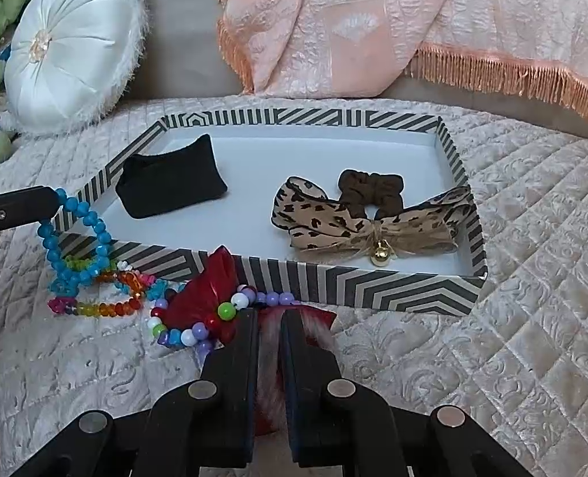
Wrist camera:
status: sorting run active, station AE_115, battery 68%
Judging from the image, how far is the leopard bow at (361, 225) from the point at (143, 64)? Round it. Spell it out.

sixty centimetres

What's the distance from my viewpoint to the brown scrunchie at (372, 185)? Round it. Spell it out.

twenty-seven centimetres

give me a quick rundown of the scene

An open box with a white interior sits on a light quilted surface, holding a few soft accessories. Colorful beaded strands and some dark red fabric lie in front of it, near the black gripper. Pink fringed fabric and a round white cushion are in the background.

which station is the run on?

The run is on station AE_115.

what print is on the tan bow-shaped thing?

Dark animal-print spots

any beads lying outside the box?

Yes, there are colorful beads on the quilted surface outside the box.

